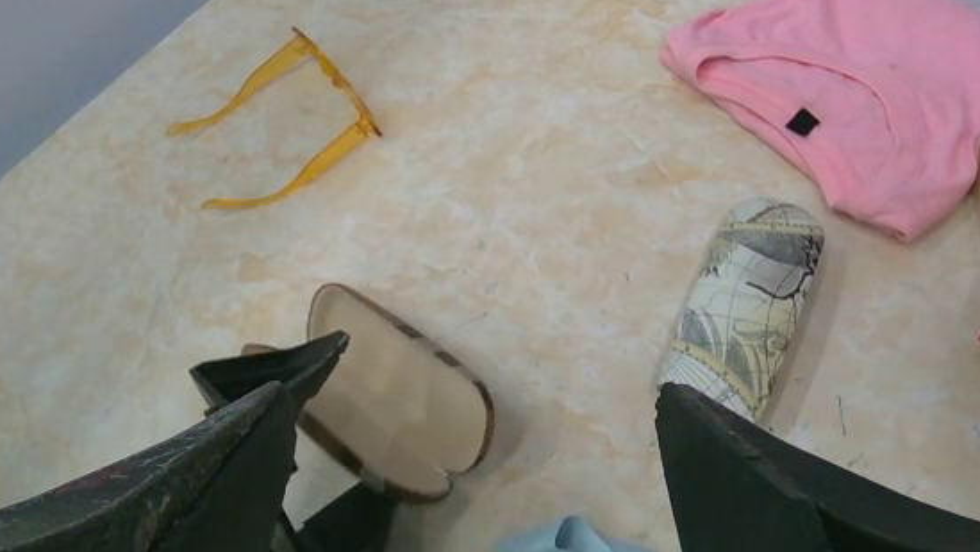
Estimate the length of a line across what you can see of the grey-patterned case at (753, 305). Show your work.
Physical span ~ 6.0 cm
Edges: (693, 282), (796, 322)
Apparent span = sqrt((796 - 693)**2 + (322 - 282)**2) = 110 px
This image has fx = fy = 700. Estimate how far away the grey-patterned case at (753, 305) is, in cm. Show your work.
Depth = focal length * physical span / apparent span = 700 * 6.0 / 110 = 38.2 cm
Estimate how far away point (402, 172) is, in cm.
55.6
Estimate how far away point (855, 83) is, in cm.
48.6
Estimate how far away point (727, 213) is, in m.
0.474
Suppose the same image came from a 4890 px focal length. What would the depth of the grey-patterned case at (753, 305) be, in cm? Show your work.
Depth = focal length * physical span / apparent span = 4890 * 6.0 / 110 = 266.7 cm
